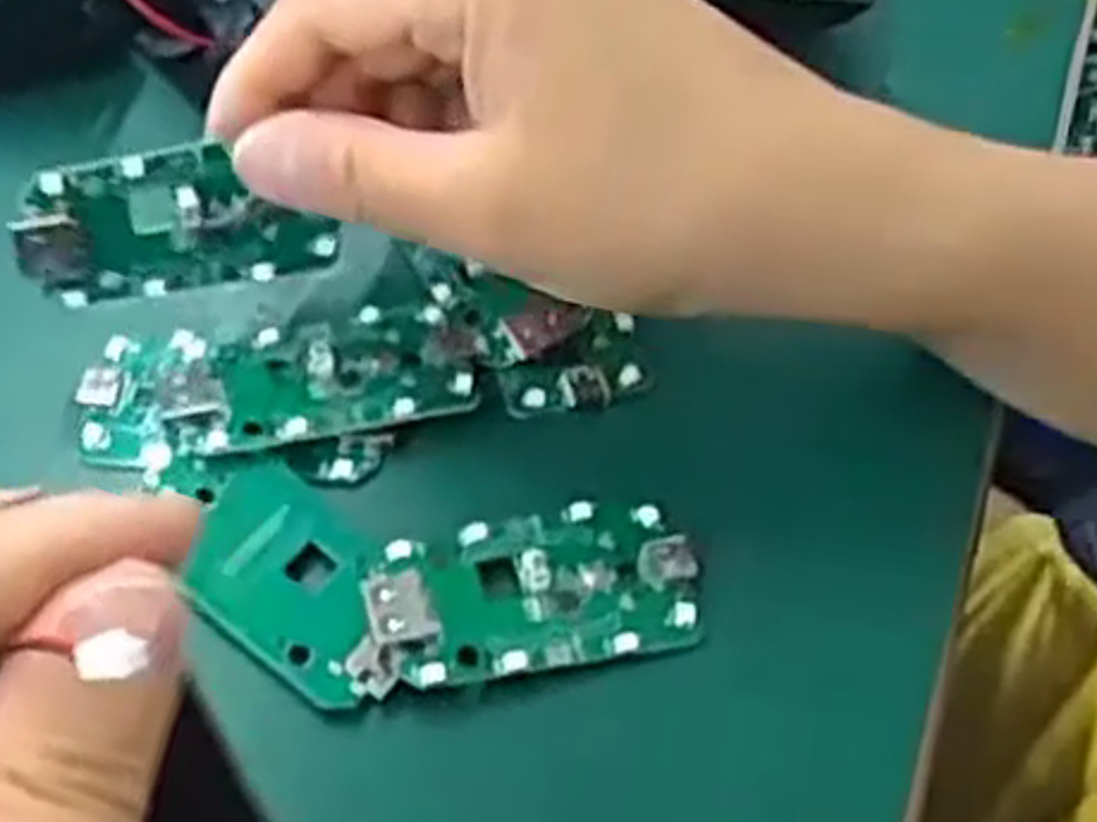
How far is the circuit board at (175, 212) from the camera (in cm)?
30.2
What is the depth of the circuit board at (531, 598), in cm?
28.8
